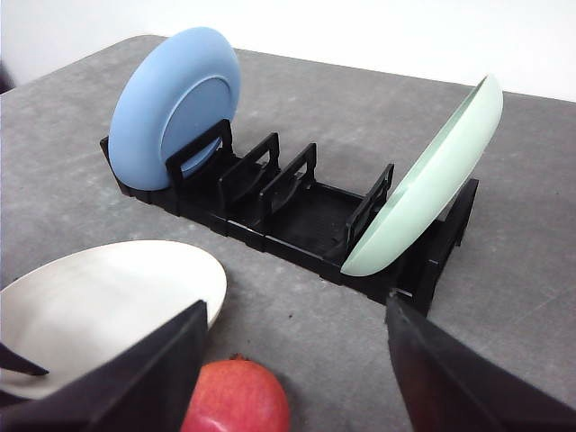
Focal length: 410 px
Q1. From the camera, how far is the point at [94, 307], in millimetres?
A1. 386 mm

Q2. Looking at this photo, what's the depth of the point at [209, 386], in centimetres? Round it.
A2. 25 cm

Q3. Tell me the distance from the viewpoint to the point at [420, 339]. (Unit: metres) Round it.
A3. 0.10 m

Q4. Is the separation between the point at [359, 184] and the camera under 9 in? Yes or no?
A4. no

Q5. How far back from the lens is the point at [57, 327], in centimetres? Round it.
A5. 36 cm

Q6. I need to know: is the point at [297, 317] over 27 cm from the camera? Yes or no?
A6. yes

